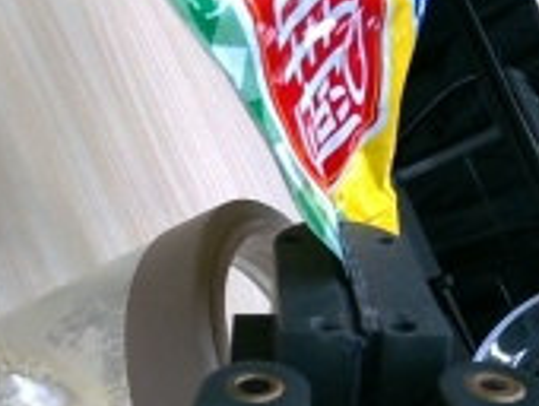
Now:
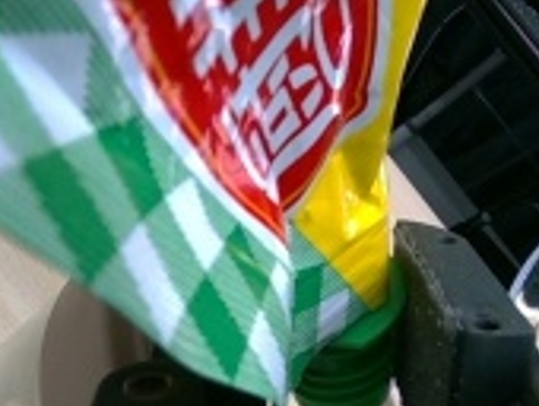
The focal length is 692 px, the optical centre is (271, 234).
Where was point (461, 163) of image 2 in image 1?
[436, 223]
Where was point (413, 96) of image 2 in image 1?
[409, 148]
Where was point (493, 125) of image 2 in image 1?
[474, 195]
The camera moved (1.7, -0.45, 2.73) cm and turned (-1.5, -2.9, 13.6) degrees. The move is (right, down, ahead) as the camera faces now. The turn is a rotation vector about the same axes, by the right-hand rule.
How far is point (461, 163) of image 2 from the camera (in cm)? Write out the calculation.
In image 1: (436, 223)
Lens distortion: small
Without the rotation = (436, 223) rotated by (1.5, 2.9, -13.6) degrees = (464, 162)
Shift in x = 464 - 461 = 3 px, too small to triangulate
Estimated depth ~ 210.8 cm
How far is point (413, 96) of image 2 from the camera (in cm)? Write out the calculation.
In image 1: (409, 148)
Lens distortion: small
Without the rotation = (409, 148) rotated by (1.5, 2.9, -13.6) degrees = (419, 94)
Shift in x = 419 - 413 = 6 px, too small to triangulate
Estimated depth ~ 201.0 cm
